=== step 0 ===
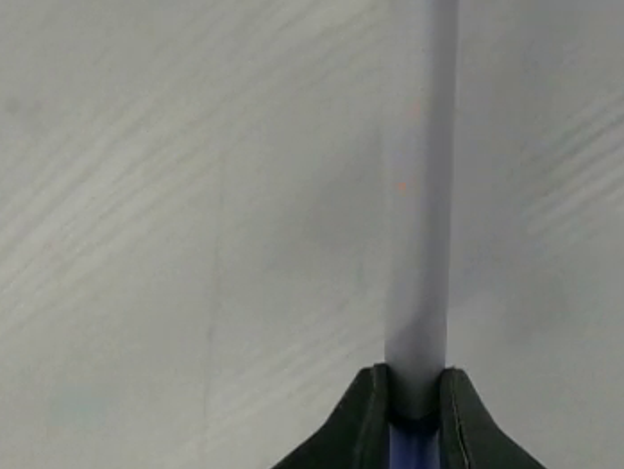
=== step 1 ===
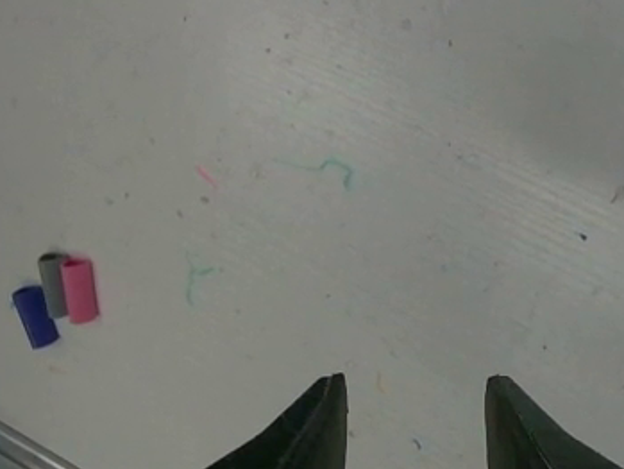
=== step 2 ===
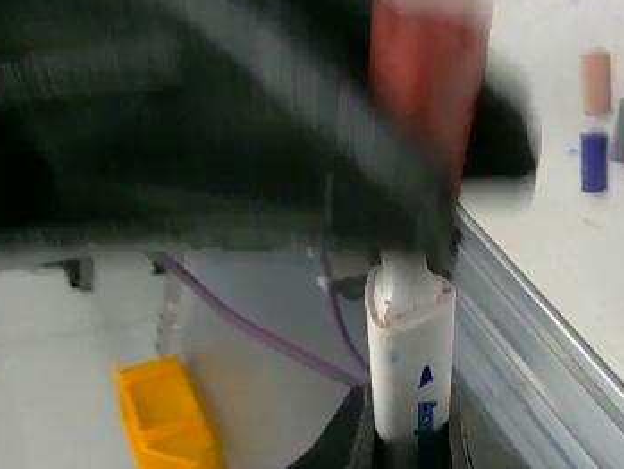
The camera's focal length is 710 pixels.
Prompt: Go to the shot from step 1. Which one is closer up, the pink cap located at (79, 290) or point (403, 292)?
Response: point (403, 292)

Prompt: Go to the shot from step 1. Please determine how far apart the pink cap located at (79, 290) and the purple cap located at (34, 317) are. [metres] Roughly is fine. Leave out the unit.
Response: 0.03

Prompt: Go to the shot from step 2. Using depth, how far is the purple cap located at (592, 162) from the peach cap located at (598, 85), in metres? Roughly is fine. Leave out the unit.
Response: 0.04

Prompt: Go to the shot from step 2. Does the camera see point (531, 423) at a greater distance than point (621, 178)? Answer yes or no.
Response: Yes

